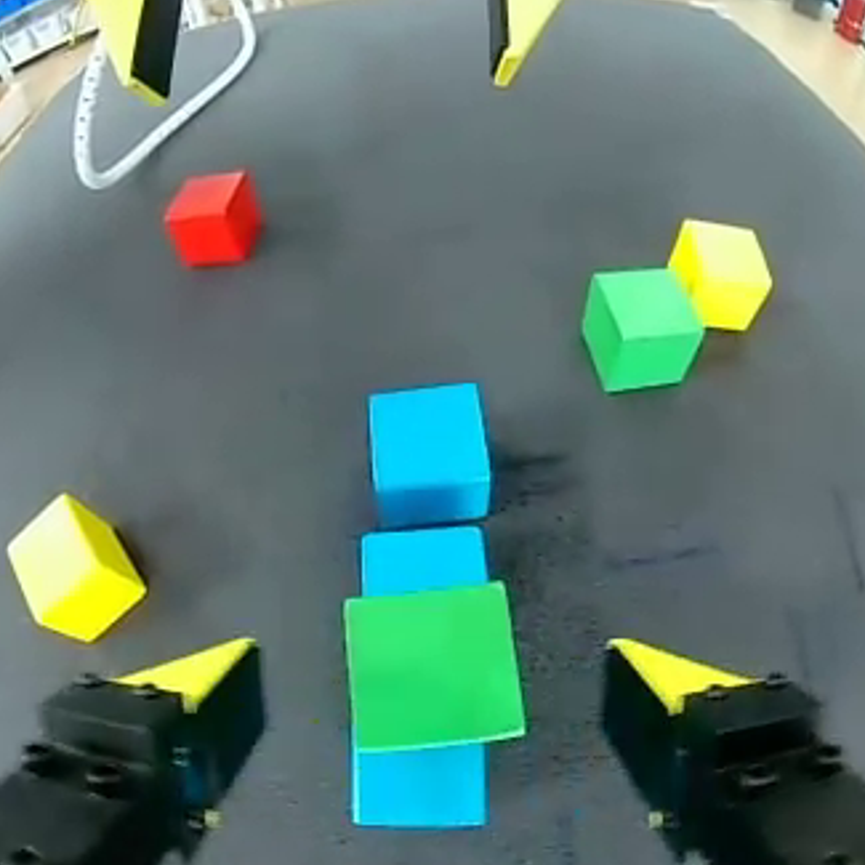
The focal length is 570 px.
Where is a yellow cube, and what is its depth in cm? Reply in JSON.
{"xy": [73, 568], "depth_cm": 13.2}
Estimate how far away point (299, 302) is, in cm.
21.2
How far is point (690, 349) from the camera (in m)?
0.173
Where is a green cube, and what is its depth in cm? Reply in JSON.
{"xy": [640, 320], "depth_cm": 16.8}
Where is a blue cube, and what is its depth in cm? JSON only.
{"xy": [427, 429], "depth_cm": 15.0}
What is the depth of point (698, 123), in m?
0.278
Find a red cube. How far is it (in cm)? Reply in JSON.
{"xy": [214, 222], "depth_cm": 20.6}
